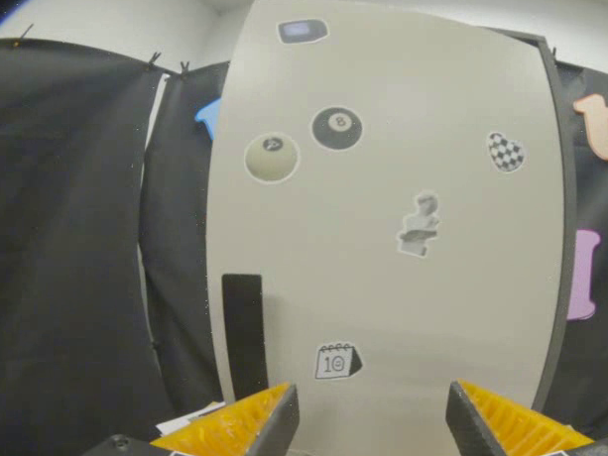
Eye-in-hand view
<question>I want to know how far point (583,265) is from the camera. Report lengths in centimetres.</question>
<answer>Close to 66.1 cm.</answer>
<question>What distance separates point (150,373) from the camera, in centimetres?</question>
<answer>It's about 94.3 cm away.</answer>
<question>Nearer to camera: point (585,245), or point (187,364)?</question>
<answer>Point (585,245) sits closer.</answer>
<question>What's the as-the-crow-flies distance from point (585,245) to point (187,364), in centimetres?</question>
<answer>Estimated: 133.9 cm.</answer>
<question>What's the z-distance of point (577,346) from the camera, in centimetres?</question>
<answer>About 64.3 cm from the camera.</answer>
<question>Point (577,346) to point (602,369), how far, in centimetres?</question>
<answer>approx 16.1 cm</answer>
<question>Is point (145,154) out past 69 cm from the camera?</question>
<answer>Yes</answer>
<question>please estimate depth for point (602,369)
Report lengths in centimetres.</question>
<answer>59.1 cm or so.</answer>
